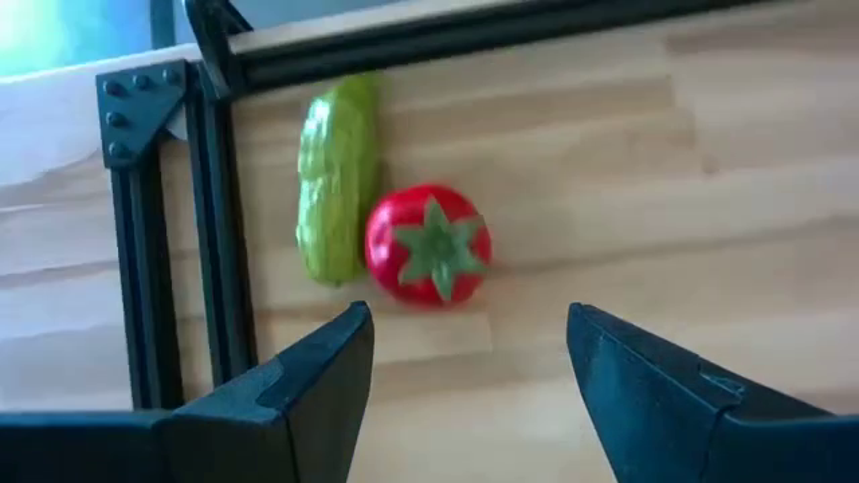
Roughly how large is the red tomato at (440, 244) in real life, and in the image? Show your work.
True size ≈ 6.6 cm
Edge pixels: (365, 244), (490, 244)
Size in pixels = 490 - 365 = 125 px
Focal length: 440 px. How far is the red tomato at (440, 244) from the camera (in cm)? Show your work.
Depth = focal length · true size / size in pixels = 440 · 6.6 / 125 = 23.2 cm
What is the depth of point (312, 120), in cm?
24.7
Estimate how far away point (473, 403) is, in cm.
26.7
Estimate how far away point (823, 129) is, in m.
0.252
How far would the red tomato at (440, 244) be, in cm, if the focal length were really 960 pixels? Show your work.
Depth = focal length · true size / size in pixels = 960 · 6.6 / 125 = 50.7 cm
